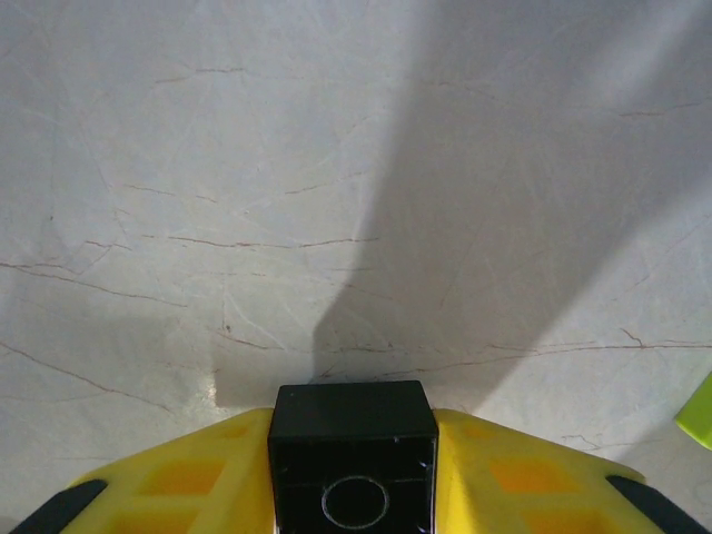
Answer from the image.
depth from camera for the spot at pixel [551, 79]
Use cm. 8.7
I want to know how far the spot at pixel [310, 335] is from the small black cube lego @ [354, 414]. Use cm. 2.2
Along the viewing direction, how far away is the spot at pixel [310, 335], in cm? 10.0
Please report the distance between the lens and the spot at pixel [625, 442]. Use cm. 11.2
